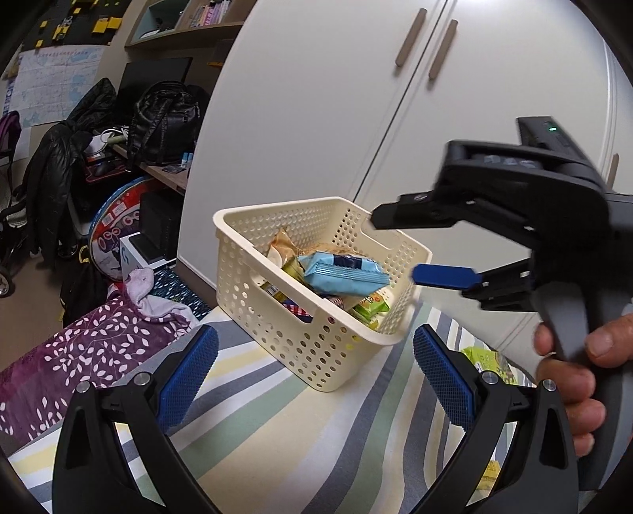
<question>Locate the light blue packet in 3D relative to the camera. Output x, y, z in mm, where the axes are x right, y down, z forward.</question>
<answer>(13, 12, 211)</answer>
